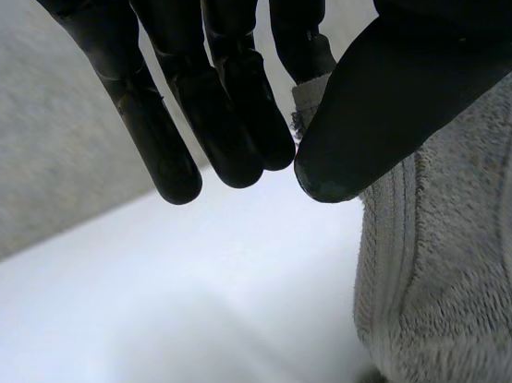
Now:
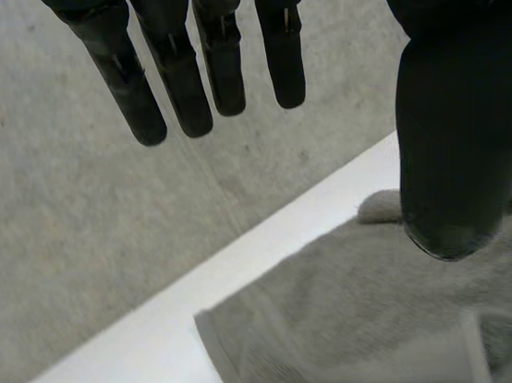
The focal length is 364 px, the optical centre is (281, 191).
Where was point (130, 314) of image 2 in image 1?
[55, 238]
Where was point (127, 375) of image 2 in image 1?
[41, 300]
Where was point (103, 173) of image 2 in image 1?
[38, 74]
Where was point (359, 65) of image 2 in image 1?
[345, 16]
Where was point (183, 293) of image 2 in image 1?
[118, 224]
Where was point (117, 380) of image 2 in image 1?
[30, 305]
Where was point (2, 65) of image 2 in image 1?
out of view
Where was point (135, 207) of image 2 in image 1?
[74, 121]
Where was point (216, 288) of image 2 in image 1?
[156, 223]
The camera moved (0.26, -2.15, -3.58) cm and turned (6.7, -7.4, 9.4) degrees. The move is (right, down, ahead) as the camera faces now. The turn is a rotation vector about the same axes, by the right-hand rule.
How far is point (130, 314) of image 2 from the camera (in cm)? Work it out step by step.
In image 1: (55, 238)
Lens distortion: small
Without the rotation = (55, 238) rotated by (-6.7, 7.4, -9.4) degrees = (124, 309)
Disparity in x = 124 − 130 = -6 px, too small to triangulate
Depth ≈ 65.2 cm
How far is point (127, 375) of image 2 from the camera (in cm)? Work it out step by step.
In image 1: (41, 300)
Lens distortion: small
Without the rotation = (41, 300) rotated by (-6.7, 7.4, -9.4) degrees = (117, 372)
Disparity in x = 117 − 127 = -10 px
Pixels from centre = 117 − 281 = -164 px
Depth = (focal length × move right − pixels from centre × move ahead) / disparity = (364 × 0.26 − (-164) × (-3.58)) / (-10) = (94.64 − 587.12) / (-10) = -492.48 / (-10) = 49.2 cm
